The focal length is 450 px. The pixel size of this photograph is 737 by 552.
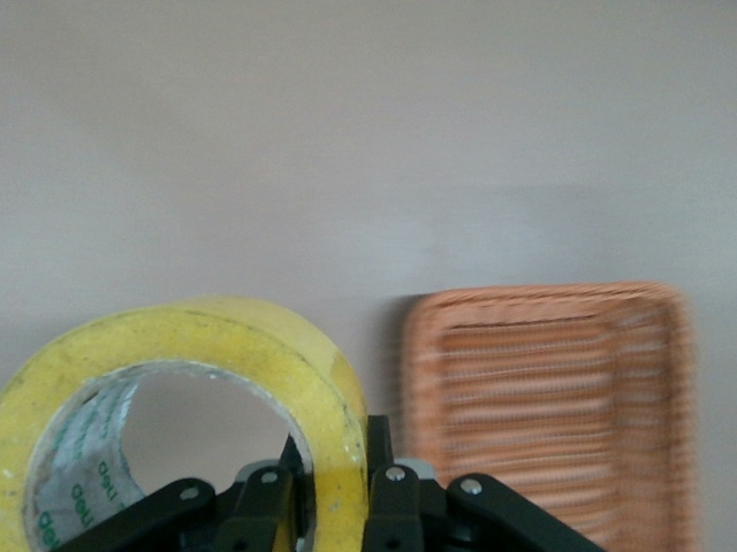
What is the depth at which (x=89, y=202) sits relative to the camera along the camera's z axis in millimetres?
368

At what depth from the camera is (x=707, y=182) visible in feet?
1.476

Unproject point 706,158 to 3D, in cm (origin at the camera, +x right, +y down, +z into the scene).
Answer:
(34.2, -12.3, 45.1)

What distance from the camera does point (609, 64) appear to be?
43.9 centimetres

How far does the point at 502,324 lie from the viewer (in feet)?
1.339

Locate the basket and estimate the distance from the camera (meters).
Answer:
[553, 403], 0.415 meters

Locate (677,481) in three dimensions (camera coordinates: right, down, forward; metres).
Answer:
(0.264, 0.176, 0.380)

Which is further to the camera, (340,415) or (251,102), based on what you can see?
(251,102)

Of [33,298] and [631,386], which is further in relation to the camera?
[631,386]

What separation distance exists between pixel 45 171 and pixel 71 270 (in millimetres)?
85

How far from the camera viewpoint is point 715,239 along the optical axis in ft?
1.474

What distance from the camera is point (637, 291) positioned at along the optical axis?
37.3 centimetres

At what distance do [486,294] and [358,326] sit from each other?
11.4cm

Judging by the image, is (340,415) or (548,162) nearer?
(340,415)

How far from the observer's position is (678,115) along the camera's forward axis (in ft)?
1.469

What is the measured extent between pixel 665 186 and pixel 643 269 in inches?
3.45

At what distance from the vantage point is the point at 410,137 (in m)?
0.408

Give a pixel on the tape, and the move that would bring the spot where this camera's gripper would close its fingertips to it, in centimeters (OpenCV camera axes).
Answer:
(232, 345), offset (-2.6, -4.2, -4.7)

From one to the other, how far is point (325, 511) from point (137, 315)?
0.073 m
